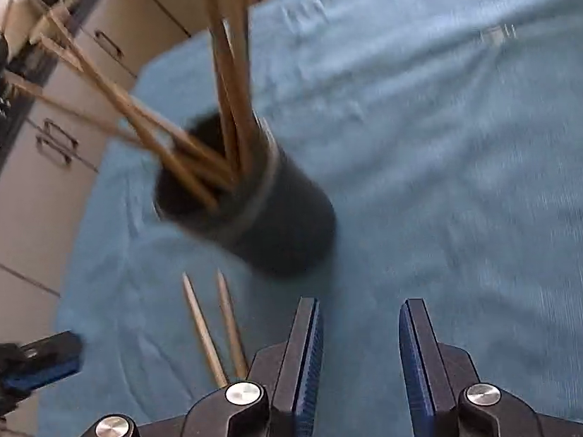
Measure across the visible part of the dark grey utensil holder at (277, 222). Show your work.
Actual span ~ 6.8 cm
Edge pixels: (210, 241), (297, 166)
Span in the image = sqrt((297 - 210)**2 + (241 - 166)**2) = 115 px
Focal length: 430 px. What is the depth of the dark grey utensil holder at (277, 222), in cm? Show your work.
Distance = focal length * actual span / span in the image = 430 * 6.8 / 115 = 25.4 cm
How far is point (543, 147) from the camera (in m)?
0.26
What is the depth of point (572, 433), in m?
0.07
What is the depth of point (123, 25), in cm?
128.2
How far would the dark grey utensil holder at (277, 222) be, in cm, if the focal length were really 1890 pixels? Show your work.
Distance = focal length * actual span / span in the image = 1890 * 6.8 / 115 = 111.8 cm
